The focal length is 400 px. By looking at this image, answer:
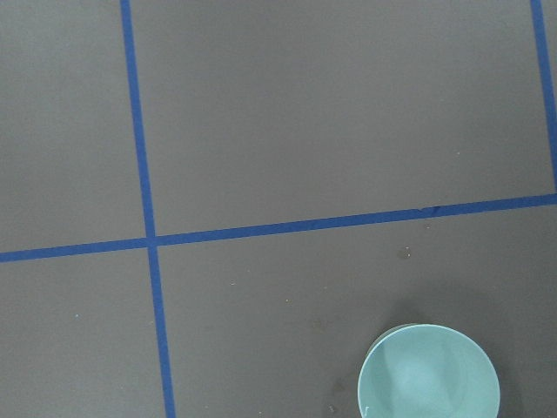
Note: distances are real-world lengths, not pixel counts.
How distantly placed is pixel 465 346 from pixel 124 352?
1.057 ft

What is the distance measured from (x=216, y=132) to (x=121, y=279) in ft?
0.562

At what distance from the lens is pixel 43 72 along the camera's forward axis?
391 millimetres

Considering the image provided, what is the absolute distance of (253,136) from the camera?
0.384 metres

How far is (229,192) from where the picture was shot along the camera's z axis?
1.271 feet

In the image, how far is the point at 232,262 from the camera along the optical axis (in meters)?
0.390

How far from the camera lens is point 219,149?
38.6 centimetres

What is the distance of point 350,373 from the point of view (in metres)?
0.391

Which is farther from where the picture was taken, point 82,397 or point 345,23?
point 82,397

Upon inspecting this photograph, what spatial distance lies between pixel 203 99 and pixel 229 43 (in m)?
0.059

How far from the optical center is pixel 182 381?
39.8 centimetres

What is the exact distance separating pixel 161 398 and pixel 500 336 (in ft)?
1.096

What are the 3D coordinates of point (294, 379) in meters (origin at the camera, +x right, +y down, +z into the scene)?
(0.016, 0.164, 0.393)

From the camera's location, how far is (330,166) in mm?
382

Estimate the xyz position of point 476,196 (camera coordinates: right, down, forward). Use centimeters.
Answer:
(18.4, -1.3, 37.6)

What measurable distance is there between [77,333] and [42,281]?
0.204 feet

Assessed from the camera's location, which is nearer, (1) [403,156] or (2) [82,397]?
(1) [403,156]

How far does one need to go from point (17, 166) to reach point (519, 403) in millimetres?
537

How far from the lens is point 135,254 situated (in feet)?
1.295

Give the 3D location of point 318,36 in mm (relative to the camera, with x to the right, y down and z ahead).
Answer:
(37, -163, 378)
